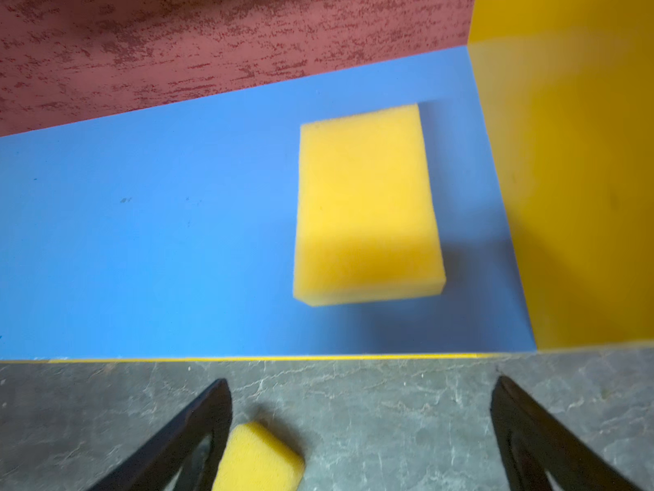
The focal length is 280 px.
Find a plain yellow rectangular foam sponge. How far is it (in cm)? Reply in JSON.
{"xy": [366, 205], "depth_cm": 14.0}
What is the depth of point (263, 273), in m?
0.169
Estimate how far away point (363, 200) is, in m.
0.141
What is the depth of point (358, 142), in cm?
15.4
